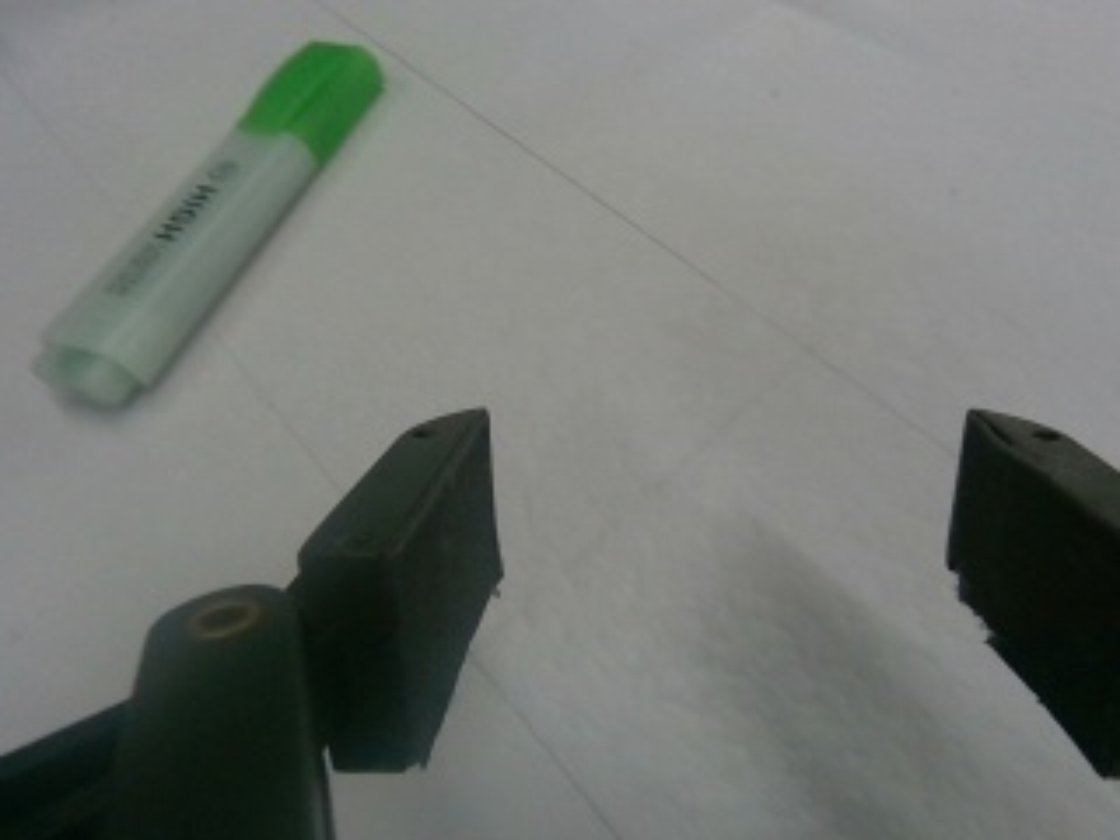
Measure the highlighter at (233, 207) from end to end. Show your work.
True size ~ 12.1 cm
Opposite edges: (67, 396), (370, 52)
Size in pixels = sqrt((370 - 67)**2 + (396 - 52)**2) = 458 px
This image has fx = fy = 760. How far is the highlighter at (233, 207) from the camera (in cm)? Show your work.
Depth = focal length * true size / size in pixels = 760 * 12.1 / 458 = 20.1 cm
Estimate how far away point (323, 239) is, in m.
0.199
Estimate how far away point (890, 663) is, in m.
0.136
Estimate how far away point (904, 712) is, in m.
0.132
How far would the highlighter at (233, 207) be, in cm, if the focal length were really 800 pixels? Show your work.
Depth = focal length * true size / size in pixels = 800 * 12.1 / 458 = 21.1 cm
